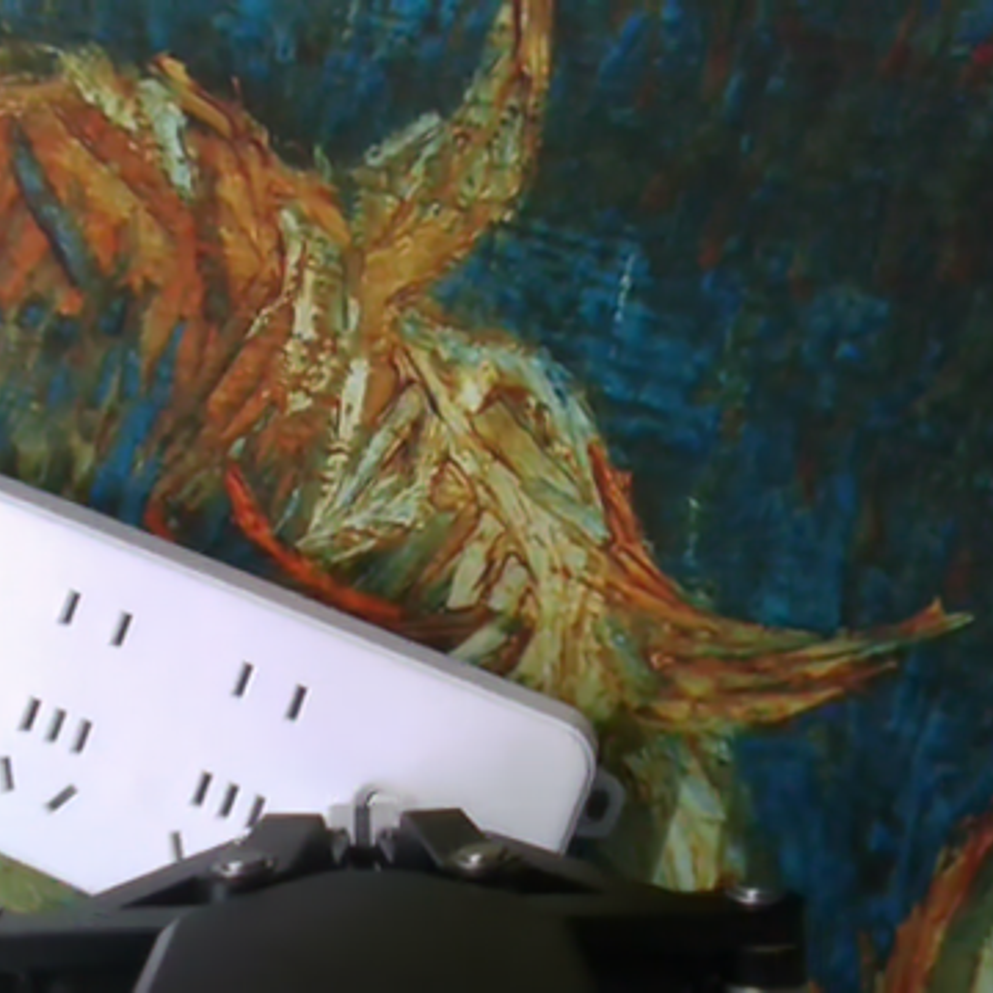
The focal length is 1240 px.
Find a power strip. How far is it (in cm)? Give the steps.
Position in the image: (42, 677)
Endpoints: (22, 861), (154, 536)
Size in the image = sqrt((154 - 22)**2 + (861 - 536)**2) = 351 px
Physical size ~ 7.6 cm
Depth = focal length * physical size / size in the image = 1240 * 7.6 / 351 = 26.8 cm
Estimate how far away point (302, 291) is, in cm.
29.5
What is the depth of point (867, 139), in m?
0.274
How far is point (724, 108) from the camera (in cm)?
27.9
